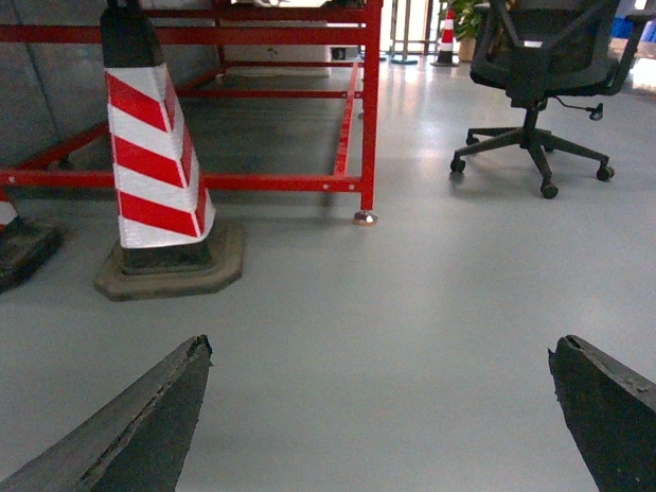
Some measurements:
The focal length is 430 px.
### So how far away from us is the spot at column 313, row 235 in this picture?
About 134.4 centimetres.

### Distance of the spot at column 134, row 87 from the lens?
The depth is 93.8 centimetres.

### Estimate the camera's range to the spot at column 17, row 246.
Around 117.0 centimetres.

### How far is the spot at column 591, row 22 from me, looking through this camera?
138.9 centimetres.

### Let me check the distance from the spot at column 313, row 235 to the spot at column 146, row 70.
It comes to 64.1 centimetres.

